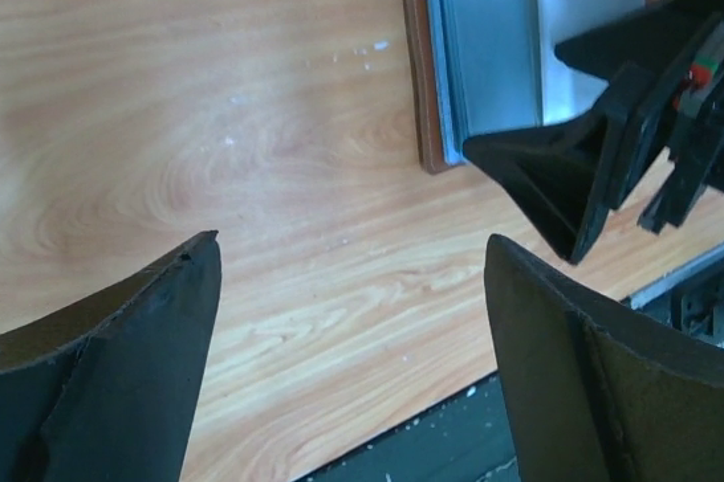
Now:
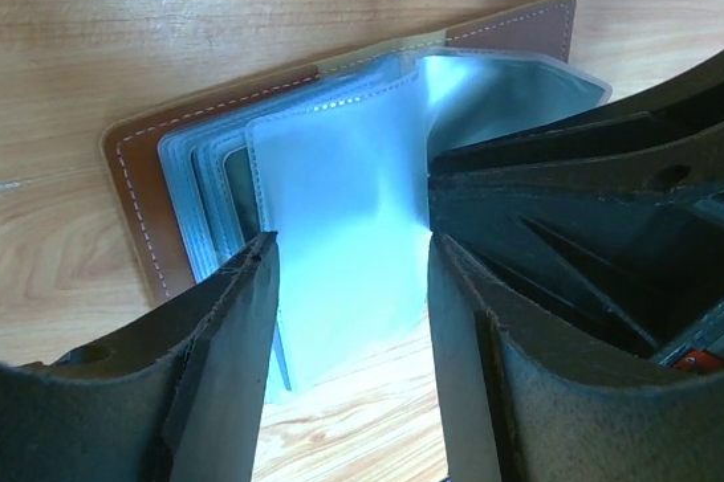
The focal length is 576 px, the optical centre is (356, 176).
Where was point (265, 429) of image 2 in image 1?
[390, 275]
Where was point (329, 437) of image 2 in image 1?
[434, 290]
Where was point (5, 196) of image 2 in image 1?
[241, 107]
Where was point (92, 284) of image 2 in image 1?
[282, 159]
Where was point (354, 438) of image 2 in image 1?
[452, 295]
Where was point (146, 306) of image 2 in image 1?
[310, 176]
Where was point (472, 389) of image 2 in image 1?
on the gripper
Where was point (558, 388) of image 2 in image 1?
on the gripper
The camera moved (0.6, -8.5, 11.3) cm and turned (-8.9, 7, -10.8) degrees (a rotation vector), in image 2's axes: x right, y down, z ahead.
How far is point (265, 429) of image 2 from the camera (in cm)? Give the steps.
In image 1: (390, 275)
Lens distortion: small
Corrected for the turn = (390, 275) rotated by (8.9, -7, 10.8) degrees = (309, 183)
Shift in y = 183 - 429 = -246 px
Pixels from centre = 183 - 176 = 7 px
Depth = (focal length × move down - pixels from centre × move ahead) / shift = (576 × (-8.5) - 7 × 11.3) / (-246) = (-4896 - 79.1) / (-246) = -4975.1 / (-246) = 20.2 cm
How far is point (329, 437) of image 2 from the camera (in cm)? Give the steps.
In image 1: (434, 290)
Lens distortion: small
Corrected for the turn = (434, 290) rotated by (8.9, -7, 10.8) degrees = (349, 205)
Shift in y = 205 - 437 = -232 px
Pixels from centre = 205 - 176 = 29 px
Depth = (focal length × move down - pixels from centre × move ahead) / shift = (576 × (-8.5) - 29 × 11.3) / (-232) = (-4896 - 327.7) / (-232) = -5223.7 / (-232) = 22.5 cm
